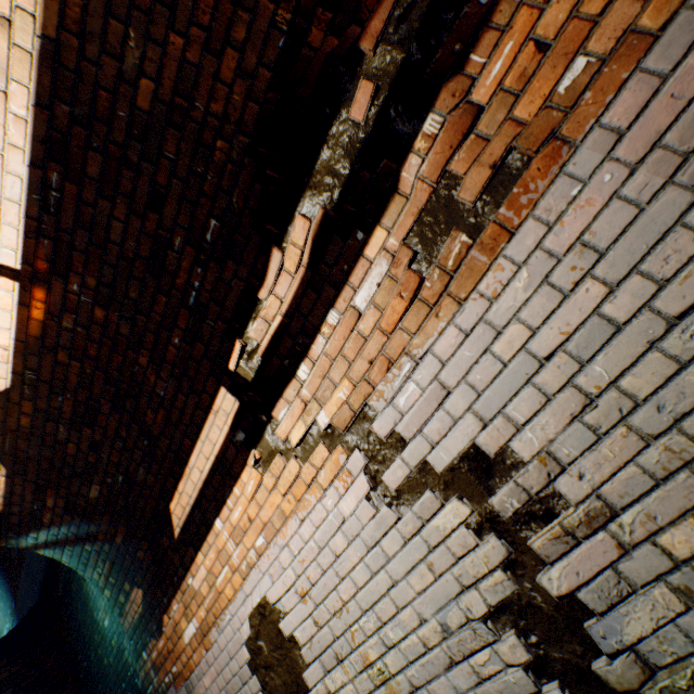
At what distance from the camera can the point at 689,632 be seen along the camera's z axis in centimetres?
103

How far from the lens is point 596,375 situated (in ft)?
3.75

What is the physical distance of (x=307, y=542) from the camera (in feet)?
6.68

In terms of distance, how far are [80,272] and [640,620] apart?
10.5ft

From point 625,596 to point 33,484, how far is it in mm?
4359

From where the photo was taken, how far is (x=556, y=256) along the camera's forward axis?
119cm

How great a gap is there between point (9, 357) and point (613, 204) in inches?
143

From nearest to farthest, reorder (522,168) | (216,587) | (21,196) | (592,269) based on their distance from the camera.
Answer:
1. (592,269)
2. (522,168)
3. (21,196)
4. (216,587)

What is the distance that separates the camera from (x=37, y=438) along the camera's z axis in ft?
9.65

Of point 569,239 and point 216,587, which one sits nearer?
point 569,239

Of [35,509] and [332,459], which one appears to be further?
[35,509]

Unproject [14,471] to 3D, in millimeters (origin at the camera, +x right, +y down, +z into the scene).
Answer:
(-2980, 1113, 3111)

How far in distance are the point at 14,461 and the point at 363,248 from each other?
3629mm

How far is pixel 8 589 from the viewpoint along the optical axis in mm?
9805

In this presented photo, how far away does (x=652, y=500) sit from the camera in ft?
3.52

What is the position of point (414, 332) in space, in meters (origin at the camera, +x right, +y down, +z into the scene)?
(0.30, -0.06, 1.53)

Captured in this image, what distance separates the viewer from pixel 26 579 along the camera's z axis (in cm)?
825

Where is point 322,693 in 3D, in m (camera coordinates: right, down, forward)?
(-0.14, 2.00, 2.00)

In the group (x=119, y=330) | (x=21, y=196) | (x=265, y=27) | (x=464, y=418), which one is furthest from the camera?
(x=119, y=330)

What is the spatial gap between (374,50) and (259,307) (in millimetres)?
1330

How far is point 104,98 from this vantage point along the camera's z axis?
1820 mm

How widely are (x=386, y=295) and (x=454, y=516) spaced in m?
1.00

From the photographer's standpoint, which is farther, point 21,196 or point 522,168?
point 21,196
